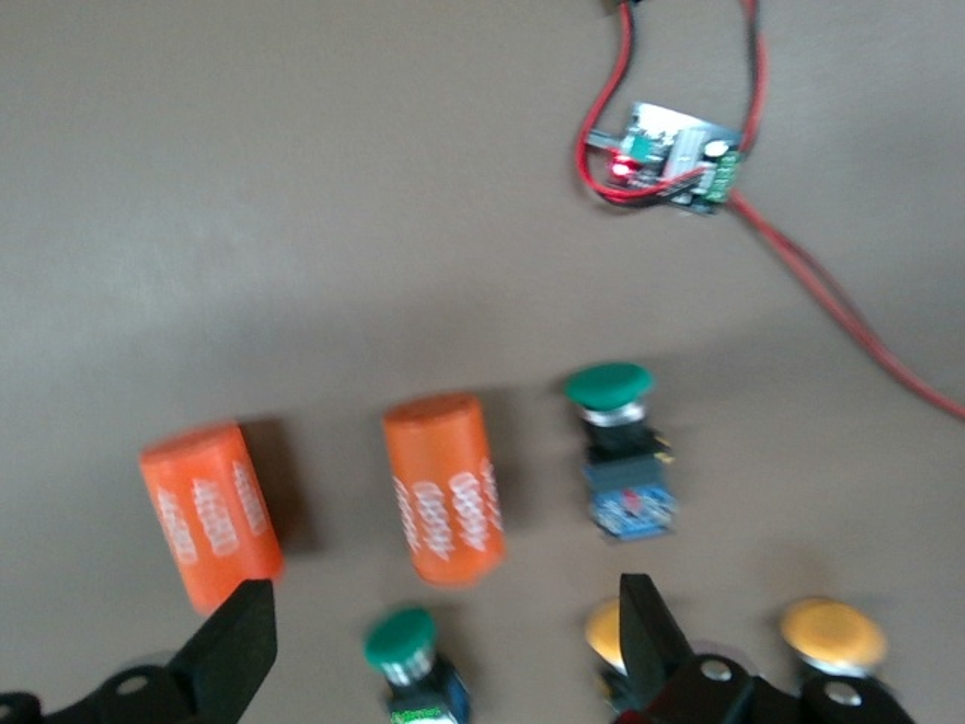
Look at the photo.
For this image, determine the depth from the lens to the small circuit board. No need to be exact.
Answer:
Approx. 246 millimeters.
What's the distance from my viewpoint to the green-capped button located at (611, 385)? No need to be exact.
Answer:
Approx. 259 millimeters.
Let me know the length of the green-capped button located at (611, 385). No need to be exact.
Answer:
Approx. 39 millimeters.
